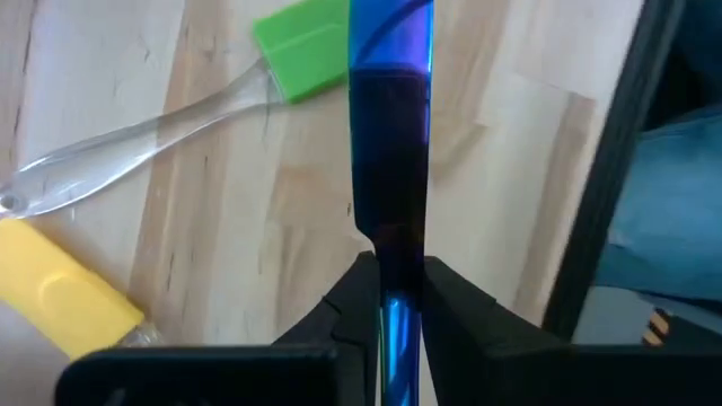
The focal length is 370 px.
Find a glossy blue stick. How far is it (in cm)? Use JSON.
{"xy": [390, 147], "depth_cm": 8.7}
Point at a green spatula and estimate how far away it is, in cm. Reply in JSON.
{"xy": [301, 45], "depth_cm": 14.7}
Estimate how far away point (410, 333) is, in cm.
9.5
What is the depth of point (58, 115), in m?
0.138
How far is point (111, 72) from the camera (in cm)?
13.8
